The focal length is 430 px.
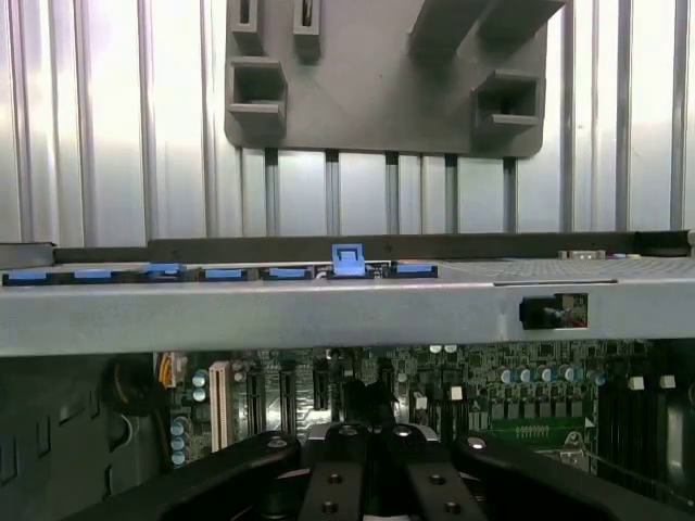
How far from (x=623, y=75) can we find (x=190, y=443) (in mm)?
373

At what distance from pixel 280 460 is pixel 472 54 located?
0.900 feet

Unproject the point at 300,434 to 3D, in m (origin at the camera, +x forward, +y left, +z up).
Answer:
(0.267, 0.029, -0.106)

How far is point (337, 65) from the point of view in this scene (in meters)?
0.27

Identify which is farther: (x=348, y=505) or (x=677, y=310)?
(x=677, y=310)

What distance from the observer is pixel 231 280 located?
13.3cm

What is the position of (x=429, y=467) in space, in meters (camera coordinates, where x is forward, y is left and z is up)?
(0.090, -0.018, -0.043)

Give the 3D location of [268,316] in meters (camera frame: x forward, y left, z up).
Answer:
(0.114, 0.021, -0.014)

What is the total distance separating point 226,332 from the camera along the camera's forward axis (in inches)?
4.49

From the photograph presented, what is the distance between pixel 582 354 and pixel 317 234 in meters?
0.19

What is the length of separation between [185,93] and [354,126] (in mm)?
111

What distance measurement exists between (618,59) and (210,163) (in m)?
0.28

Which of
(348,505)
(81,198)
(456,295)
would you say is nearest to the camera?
(348,505)

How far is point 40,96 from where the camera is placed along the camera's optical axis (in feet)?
0.88

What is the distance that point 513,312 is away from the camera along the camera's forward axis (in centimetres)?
11.8

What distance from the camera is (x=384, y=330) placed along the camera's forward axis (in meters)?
0.12

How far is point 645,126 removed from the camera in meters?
0.29

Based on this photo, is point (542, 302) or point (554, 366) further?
point (554, 366)

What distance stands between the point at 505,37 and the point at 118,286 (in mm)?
275

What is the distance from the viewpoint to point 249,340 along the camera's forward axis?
0.376 feet

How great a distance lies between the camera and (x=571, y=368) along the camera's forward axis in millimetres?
269

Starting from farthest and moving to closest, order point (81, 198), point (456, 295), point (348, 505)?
point (81, 198)
point (456, 295)
point (348, 505)

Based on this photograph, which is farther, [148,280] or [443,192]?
[443,192]
